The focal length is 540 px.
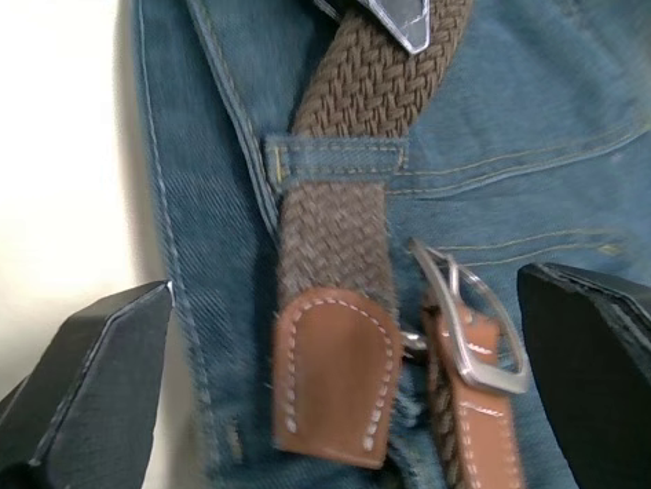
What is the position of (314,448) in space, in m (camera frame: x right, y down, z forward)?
(-0.002, 0.044, 0.114)

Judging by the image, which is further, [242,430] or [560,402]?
[242,430]

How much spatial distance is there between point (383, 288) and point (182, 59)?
0.280 ft

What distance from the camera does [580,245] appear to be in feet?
0.707

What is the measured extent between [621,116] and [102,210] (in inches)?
10.40

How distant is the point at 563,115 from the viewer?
259 mm

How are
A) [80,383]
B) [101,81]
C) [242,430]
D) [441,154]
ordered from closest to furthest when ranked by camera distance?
1. [80,383]
2. [242,430]
3. [101,81]
4. [441,154]

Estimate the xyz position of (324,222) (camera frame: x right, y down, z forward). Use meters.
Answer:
(0.000, -0.005, 0.138)

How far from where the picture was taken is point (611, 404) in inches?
2.70

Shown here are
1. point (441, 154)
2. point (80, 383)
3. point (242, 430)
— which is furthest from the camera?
point (441, 154)

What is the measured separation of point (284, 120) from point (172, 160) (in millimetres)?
34

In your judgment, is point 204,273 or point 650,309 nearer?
point 650,309

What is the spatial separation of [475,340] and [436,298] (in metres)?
0.014

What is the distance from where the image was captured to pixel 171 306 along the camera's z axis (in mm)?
99

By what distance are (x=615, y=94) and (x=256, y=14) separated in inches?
8.41

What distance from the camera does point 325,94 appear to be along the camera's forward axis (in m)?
0.153

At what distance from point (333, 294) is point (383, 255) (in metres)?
0.021

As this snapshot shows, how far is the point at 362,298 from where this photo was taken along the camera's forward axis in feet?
0.423

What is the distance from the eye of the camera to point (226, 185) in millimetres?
141

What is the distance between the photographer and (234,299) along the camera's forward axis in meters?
0.130

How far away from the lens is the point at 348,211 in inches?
5.65

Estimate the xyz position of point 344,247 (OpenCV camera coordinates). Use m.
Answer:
(0.005, 0.001, 0.136)
